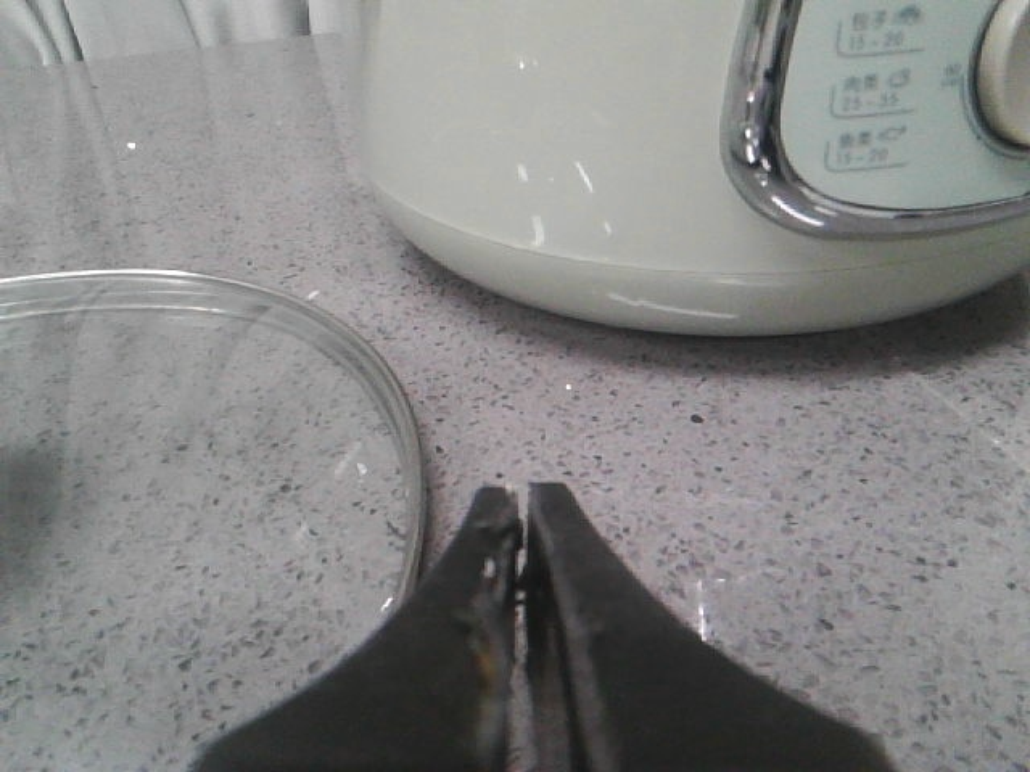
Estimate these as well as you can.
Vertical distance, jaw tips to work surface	4.3 cm
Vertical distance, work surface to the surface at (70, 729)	0.0 cm
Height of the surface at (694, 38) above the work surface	9.5 cm
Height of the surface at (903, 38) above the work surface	9.3 cm
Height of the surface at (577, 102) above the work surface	8.1 cm
